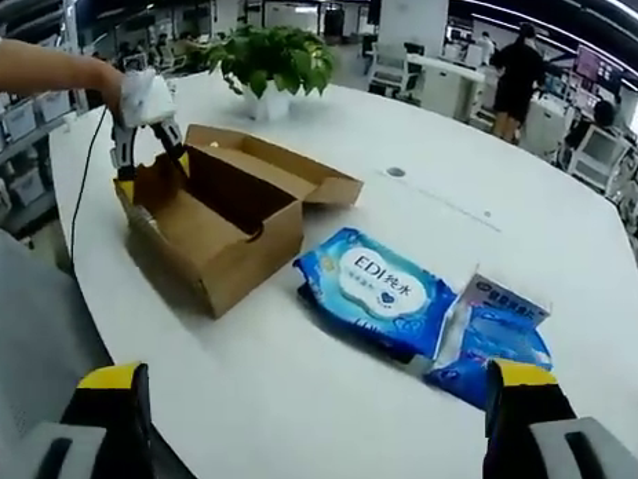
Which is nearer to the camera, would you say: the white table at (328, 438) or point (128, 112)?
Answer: When the white table at (328, 438) and point (128, 112) are compared by distance to the camera, the closer is the white table at (328, 438).
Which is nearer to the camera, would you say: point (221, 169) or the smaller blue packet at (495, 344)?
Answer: When point (221, 169) and the smaller blue packet at (495, 344) are compared by distance to the camera, the closer is the smaller blue packet at (495, 344).
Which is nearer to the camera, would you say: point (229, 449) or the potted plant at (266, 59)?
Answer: When point (229, 449) and the potted plant at (266, 59) are compared by distance to the camera, the closer is point (229, 449).
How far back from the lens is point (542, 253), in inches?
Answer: The range from the camera to point (542, 253) is 17 inches.
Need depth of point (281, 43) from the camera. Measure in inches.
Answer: Point (281, 43) has a depth from the camera of 25 inches.
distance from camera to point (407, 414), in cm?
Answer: Relative to the camera, point (407, 414) sits at a depth of 24 centimetres.
